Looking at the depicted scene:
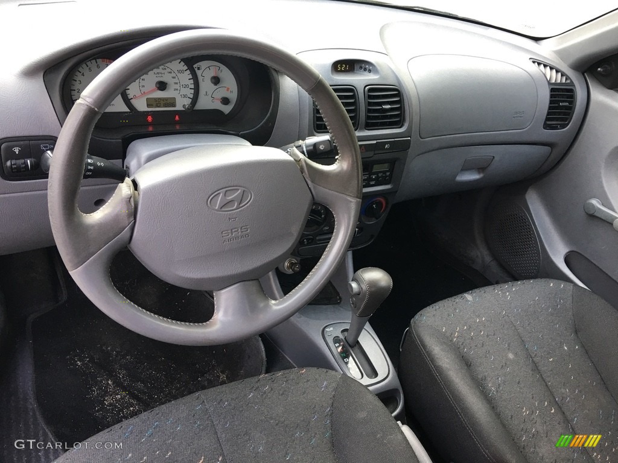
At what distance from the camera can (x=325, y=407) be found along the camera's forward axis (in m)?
0.96

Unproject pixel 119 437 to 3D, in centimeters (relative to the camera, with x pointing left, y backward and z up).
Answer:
(34, -87, -37)

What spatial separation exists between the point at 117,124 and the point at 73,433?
0.89 m

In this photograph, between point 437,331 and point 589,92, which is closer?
point 437,331

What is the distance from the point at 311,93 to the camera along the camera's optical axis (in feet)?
2.60

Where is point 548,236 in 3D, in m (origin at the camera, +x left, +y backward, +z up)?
(-0.88, -1.80, -0.02)

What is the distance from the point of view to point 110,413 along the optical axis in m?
1.40

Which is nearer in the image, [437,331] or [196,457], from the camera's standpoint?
[196,457]

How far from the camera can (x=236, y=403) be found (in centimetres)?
96

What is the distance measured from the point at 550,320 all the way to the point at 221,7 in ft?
3.66

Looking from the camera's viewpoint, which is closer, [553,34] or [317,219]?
[317,219]

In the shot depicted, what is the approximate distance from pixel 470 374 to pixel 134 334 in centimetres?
99

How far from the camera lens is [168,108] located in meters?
1.06

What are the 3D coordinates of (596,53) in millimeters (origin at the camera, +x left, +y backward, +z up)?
(-905, -1547, 559)

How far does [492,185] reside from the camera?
1816mm

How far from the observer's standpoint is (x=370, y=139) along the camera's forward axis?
4.16ft

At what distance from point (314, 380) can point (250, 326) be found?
24 cm

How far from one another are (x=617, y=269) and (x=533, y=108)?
0.59 m

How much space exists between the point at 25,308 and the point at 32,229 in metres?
0.57

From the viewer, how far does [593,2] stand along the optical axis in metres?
1.55

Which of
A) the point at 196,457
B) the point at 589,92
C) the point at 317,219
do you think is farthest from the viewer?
the point at 589,92

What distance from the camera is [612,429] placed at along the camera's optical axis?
1.04m

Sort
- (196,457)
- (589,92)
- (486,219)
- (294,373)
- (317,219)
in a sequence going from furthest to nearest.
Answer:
(486,219)
(589,92)
(317,219)
(294,373)
(196,457)
